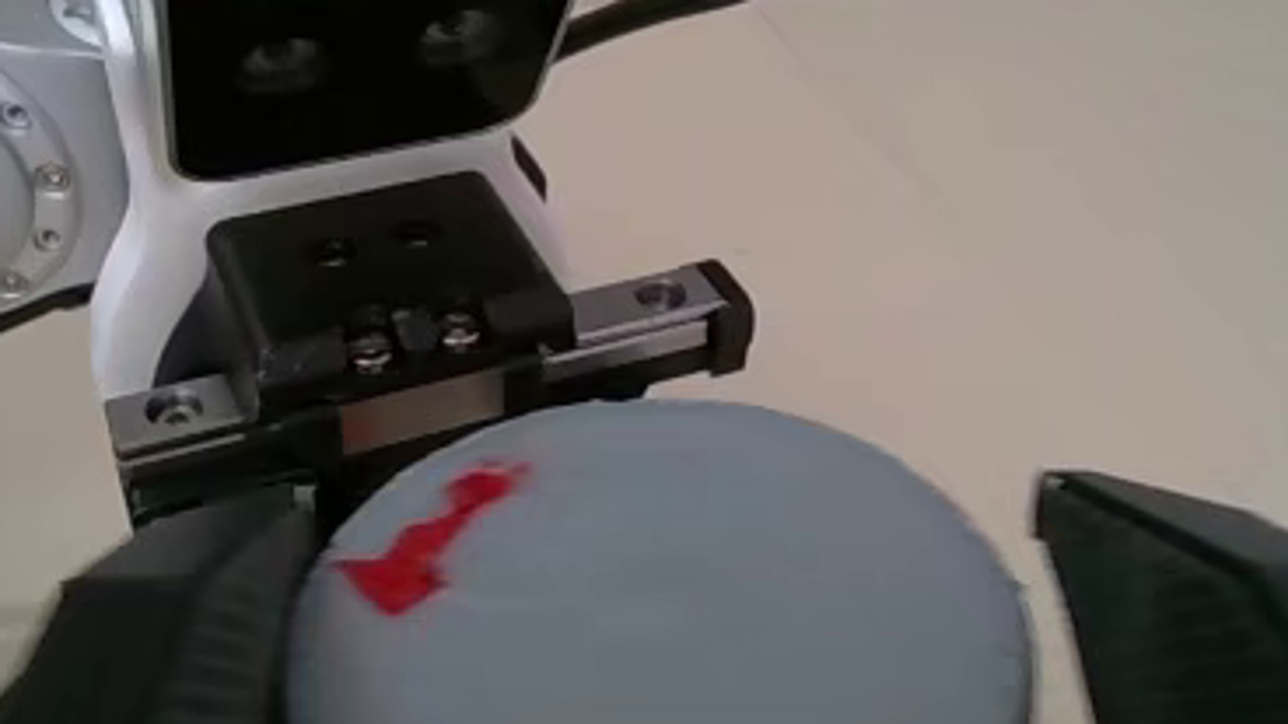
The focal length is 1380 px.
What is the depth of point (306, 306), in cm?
14.8
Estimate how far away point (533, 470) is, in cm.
10.1
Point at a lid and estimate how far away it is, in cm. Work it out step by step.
Position in the image: (645, 620)
Opposite edges: (292, 715), (1027, 715)
Span in pixels = 1027 − 292 = 735 px
True span ≈ 4.5 cm
Distance = focal length × true span / span in pixels = 1380 × 4.5 / 735 = 8.4 cm
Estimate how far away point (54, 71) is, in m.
0.212
